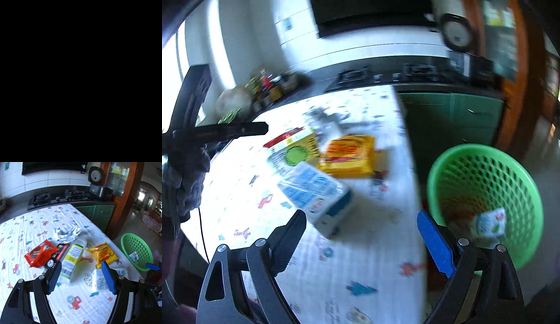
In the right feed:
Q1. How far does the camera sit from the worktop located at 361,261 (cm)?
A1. Somewhere near 15.1 cm.

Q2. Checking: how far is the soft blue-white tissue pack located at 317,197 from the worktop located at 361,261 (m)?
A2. Around 0.092 m, point to point.

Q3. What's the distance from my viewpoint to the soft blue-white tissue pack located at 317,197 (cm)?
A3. Its depth is about 17.8 cm.

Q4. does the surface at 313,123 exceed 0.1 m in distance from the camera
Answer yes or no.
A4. yes

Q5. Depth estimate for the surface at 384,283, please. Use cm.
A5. That's 12.8 cm.

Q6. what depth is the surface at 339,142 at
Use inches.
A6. Roughly 9.9 in from the viewpoint.

